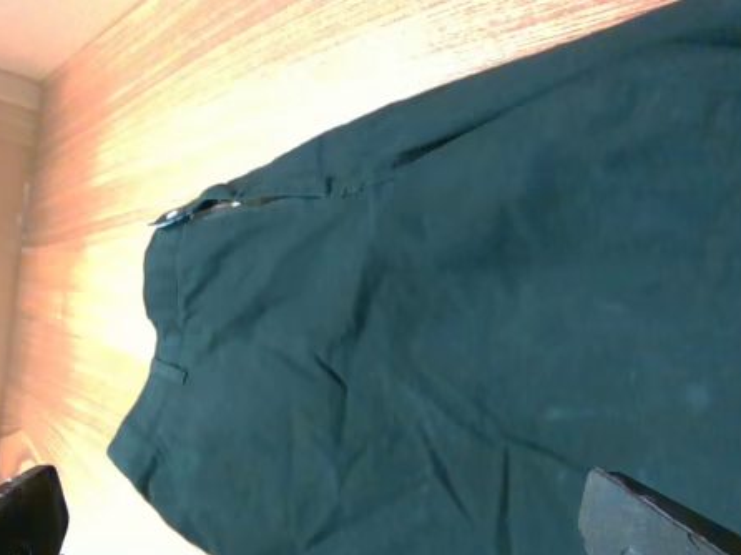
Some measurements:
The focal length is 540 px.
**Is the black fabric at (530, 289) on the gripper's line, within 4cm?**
no

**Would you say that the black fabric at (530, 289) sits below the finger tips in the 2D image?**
no

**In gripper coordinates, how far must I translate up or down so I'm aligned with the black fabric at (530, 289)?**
down by 2.2cm

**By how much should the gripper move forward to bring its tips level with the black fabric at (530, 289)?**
14.1cm

